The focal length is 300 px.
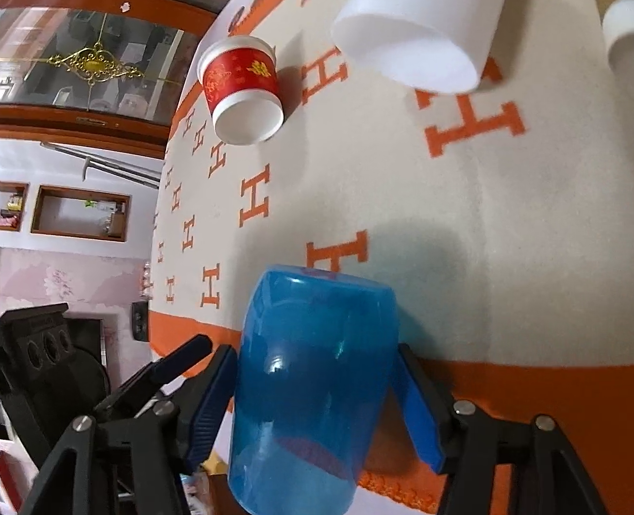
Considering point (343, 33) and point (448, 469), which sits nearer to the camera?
point (448, 469)

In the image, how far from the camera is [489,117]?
0.326 ft

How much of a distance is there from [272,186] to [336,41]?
12.6cm

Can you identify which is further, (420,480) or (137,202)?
(137,202)

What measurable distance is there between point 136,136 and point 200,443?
1.452 meters

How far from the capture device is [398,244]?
131 millimetres

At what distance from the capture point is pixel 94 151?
1.086 m

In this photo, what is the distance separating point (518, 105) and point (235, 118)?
183 mm

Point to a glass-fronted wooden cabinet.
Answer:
[68,57]

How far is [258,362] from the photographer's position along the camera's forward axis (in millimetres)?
94

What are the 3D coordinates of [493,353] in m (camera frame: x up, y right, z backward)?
(-0.035, 0.066, -0.092)

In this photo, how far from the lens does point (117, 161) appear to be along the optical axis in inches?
47.59

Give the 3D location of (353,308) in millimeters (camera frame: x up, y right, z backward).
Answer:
(-16, 12, -94)

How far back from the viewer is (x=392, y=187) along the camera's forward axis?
0.447 ft

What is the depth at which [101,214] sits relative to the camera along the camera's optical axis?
4.658 feet

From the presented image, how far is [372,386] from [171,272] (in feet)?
1.334

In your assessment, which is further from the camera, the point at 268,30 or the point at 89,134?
the point at 89,134

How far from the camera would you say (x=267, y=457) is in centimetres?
8.8
